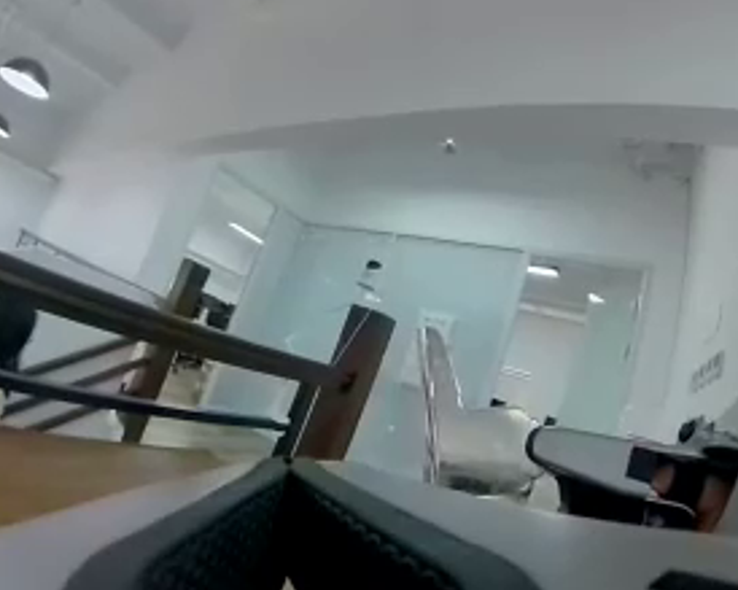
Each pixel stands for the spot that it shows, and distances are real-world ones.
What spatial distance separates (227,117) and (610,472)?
2.945 m

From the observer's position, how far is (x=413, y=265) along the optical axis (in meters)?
3.956

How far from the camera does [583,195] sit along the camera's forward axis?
325.3 centimetres

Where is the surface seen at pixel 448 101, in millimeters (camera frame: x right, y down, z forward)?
(362, -819, 1657)

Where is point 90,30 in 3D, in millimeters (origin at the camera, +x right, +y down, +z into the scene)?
(-3077, -3047, 3404)

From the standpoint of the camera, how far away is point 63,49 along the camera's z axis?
3591 mm

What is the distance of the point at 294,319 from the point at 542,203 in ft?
8.927

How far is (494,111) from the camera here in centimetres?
158.0

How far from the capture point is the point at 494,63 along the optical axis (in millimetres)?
1592

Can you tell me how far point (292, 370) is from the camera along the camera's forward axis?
1.277 metres

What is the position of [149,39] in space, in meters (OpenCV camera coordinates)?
(-2.277, -2.787, 3.485)

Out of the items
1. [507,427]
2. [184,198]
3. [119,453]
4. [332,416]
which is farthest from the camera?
[184,198]

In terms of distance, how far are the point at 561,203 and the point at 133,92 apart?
477.7 centimetres

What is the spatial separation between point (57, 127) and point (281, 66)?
4.960m

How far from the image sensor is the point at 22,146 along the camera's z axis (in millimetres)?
4546

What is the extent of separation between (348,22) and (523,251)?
2.274 metres

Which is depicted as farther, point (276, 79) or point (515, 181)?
point (515, 181)

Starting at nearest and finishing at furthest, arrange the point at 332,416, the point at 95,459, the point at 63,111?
the point at 95,459 → the point at 332,416 → the point at 63,111

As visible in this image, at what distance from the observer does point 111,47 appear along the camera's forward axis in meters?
3.683

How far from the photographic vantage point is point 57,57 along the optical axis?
3729 millimetres

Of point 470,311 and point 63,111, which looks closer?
point 470,311

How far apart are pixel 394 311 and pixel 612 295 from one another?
1.911m

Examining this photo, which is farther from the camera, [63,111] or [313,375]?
[63,111]
